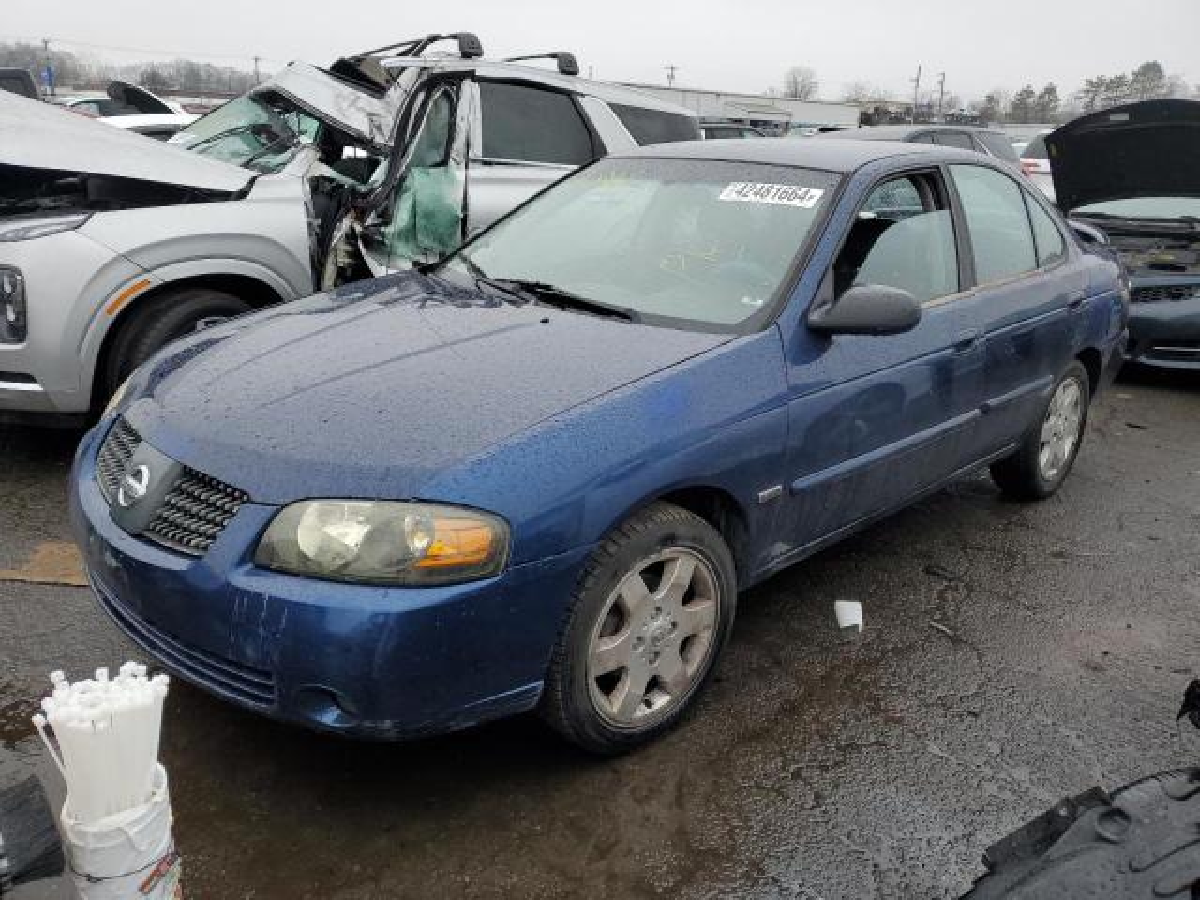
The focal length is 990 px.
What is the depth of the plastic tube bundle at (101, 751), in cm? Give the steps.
Endpoints: (100, 667), (100, 820)
Physical size ~ 24.3 cm
Apparent size = 820 - 667 = 153 px
Distance = focal length * physical size / apparent size = 990 * 24.3 / 153 = 157.2 cm
